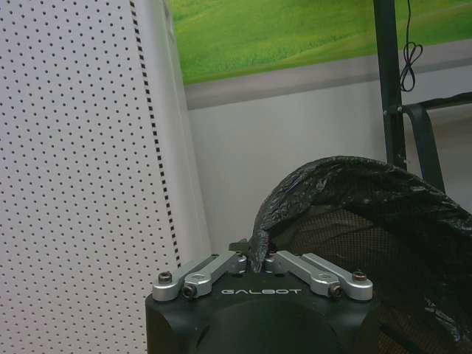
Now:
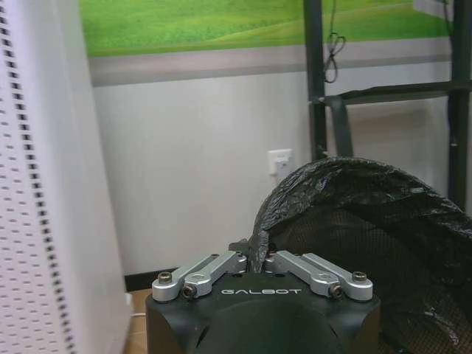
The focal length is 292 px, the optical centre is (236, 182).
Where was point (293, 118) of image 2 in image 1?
[366, 127]
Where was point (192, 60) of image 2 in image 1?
[265, 80]
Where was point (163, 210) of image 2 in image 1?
[242, 221]
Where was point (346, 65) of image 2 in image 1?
[420, 70]
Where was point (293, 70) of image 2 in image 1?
[365, 80]
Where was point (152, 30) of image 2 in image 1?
[228, 57]
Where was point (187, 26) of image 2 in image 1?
[260, 49]
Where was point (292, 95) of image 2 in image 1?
[364, 105]
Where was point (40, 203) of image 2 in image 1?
[169, 221]
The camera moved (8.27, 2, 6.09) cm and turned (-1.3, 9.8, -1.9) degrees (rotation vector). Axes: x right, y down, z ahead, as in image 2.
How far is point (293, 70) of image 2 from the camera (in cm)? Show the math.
Same point in image 1: (365, 80)
Lens distortion: small
With the camera's turn undone = (365, 80) rotated by (1.3, -9.8, 1.9) degrees = (313, 82)
Disparity in x = 313 − 293 = 20 px
Pixels from centre = 313 − 236 = 77 px
Depth = (focal length × move right − pixels from centre × move ahead) / disparity = (292 × 8.27 − 77 × 6.09) / 20 = (2414.84 − 468.93) / 20 = 1945.91 / 20 = 97.3 cm
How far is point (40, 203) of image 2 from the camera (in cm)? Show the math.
Same point in image 1: (169, 221)
Lens distortion: small
With the camera's turn undone = (169, 221) rotated by (1.3, -9.8, 1.9) degrees = (113, 213)
Disparity in x = 113 − 40 = 73 px
Pixels from centre = 113 − 236 = -123 px
Depth = (focal length × move right − pixels from centre × move ahead) / disparity = (292 × 8.27 − (-123) × 6.09) / 73 = (2414.84 − (-749.07)) / 73 = 3163.91 / 73 = 43.3 cm
